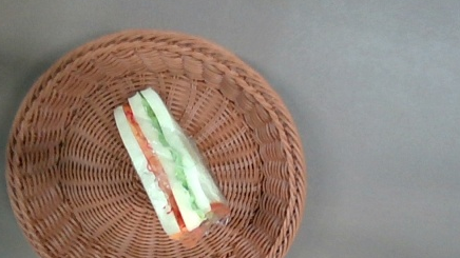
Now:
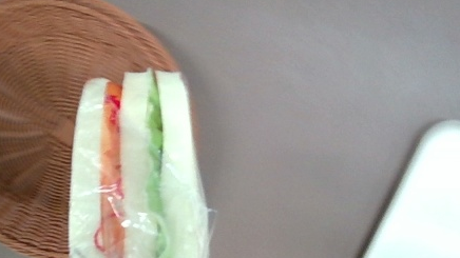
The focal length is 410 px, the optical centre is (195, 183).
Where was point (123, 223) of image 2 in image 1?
moved
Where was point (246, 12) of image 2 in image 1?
[353, 35]
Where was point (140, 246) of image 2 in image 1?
moved
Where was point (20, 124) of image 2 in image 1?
[105, 171]
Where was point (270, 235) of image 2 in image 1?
out of view
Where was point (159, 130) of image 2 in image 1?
moved
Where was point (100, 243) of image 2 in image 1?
moved
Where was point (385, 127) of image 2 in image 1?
out of view
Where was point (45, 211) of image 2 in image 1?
out of view
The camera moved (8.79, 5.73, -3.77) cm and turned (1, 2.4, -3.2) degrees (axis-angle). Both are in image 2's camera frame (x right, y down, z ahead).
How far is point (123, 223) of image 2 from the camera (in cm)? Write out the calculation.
In image 1: it moved, so can't triangulate
Depth ~ 12.2 cm
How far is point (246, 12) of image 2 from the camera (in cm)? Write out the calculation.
In image 1: (353, 35)
Lens distortion: small
With the camera's turn undone = (353, 35) rotated by (-1, -2.4, 3.2) degrees = (340, 54)
Shift in x = 340 - 246 = 94 px
Pixels from centre = 340 - 195 = 145 px
Depth = (focal length * move right - pixels from centre * move ahead) / shift = (410 * 8.79 - 145 * (-3.77)) / 94 = (3603.9 - (-546.65)) / 94 = 4150.55 / 94 = 44.2 cm
